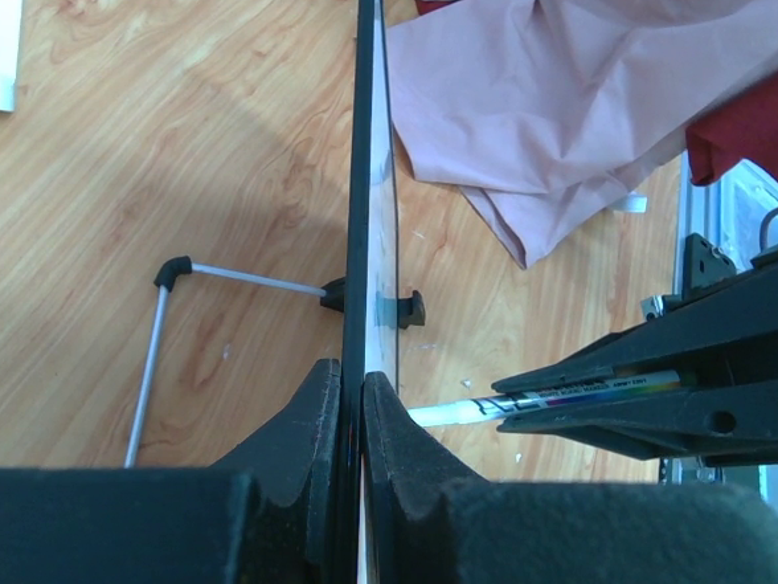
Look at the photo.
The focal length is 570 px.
how far forward must the claw go to be level with the marker at (476, 409)
Approx. 4.0 cm.

What lateral correction lines the TCP up with the marker at (476, 409)?
Approximately 5.2 cm right.

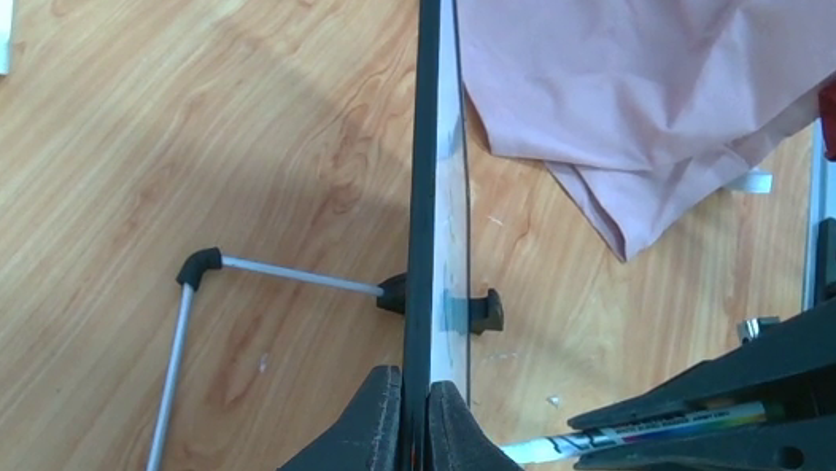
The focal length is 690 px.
how far forward must the claw go to be level with the marker at (565, 446)
Approx. 5.5 cm.

What lateral correction lines the TCP up with the marker at (565, 446)?
Approximately 6.1 cm right.

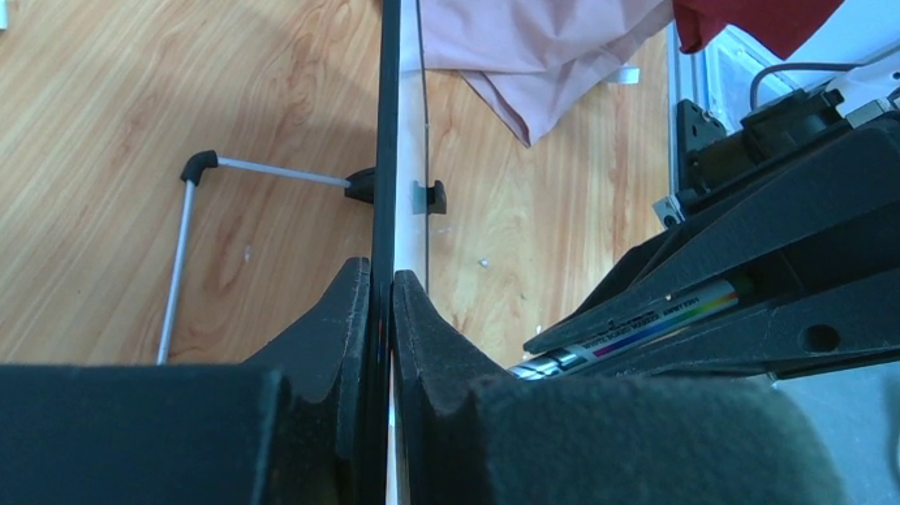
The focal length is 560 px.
how far forward must the claw go to be level with the marker at (681, 310)
Approx. 1.1 cm.

What lateral correction lines the TCP up with the marker at (681, 310)?
Approximately 9.8 cm right.

